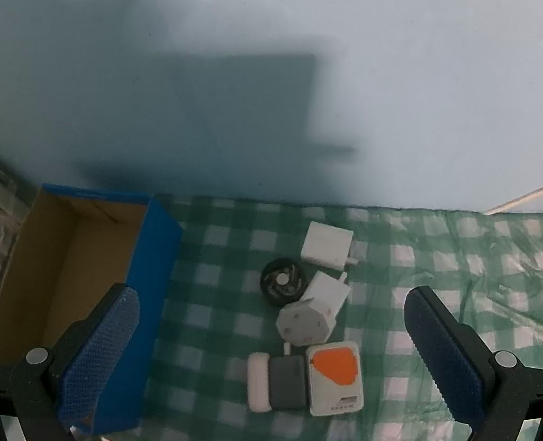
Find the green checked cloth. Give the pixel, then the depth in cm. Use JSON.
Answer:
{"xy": [443, 279], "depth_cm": 38.6}

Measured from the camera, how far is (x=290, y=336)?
0.369 metres

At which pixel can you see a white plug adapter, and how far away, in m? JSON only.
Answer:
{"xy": [308, 316], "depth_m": 0.352}

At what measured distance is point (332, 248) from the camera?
1.323 ft

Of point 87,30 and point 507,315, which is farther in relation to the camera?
point 507,315

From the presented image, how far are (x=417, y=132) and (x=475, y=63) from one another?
10.1cm

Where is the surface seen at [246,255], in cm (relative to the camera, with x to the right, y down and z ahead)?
(-3.4, 4.8, 44.6)

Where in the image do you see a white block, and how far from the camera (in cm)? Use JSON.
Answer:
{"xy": [259, 382], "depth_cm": 33.7}

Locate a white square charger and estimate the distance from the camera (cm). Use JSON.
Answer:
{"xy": [326, 245], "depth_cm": 40.6}

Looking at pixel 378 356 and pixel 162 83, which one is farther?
pixel 378 356

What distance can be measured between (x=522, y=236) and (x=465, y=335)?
1.447 feet

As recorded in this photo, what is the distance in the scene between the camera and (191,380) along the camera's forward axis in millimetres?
378

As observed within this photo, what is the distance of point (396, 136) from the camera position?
31.3 cm

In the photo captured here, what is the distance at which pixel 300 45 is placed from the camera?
23.4 cm

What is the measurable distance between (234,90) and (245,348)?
0.985ft

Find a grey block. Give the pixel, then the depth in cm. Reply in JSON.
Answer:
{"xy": [287, 383], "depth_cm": 33.1}

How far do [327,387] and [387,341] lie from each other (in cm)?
9.4

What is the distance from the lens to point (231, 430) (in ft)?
1.125

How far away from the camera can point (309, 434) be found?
329 mm

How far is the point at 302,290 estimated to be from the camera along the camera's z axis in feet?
1.276

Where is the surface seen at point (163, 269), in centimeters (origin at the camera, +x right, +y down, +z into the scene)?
(-14.6, 6.7, 42.5)

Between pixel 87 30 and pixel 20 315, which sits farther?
pixel 20 315

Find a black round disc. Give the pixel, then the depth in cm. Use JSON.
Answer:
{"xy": [282, 277], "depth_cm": 39.6}
